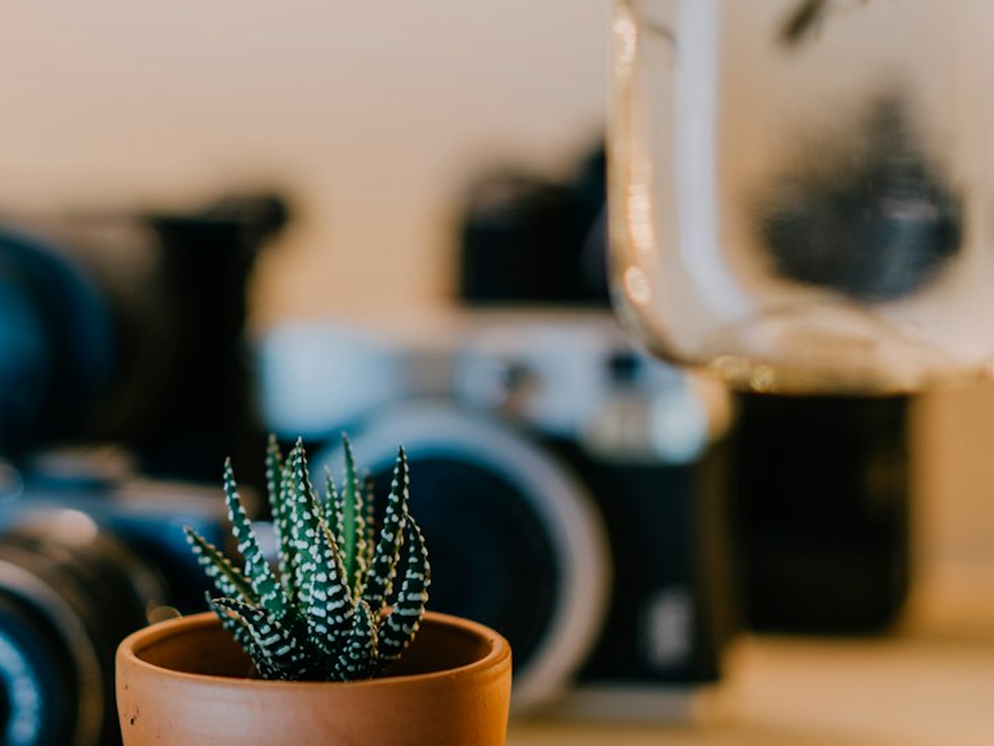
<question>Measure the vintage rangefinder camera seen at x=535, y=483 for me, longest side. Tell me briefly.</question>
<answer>13.6 centimeters or so.</answer>
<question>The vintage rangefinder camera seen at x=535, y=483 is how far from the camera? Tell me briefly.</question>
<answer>Somewhere near 83.3 centimeters.</answer>
